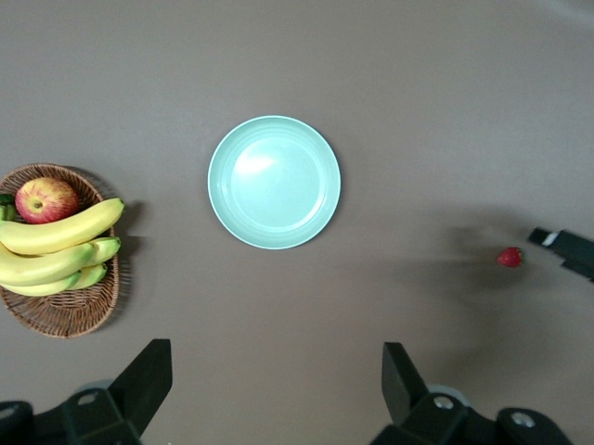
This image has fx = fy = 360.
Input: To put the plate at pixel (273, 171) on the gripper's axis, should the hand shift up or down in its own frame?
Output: Go up.
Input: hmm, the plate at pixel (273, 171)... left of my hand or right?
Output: From what I can see, left.
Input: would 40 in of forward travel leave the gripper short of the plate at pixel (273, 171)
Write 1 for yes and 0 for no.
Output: 0
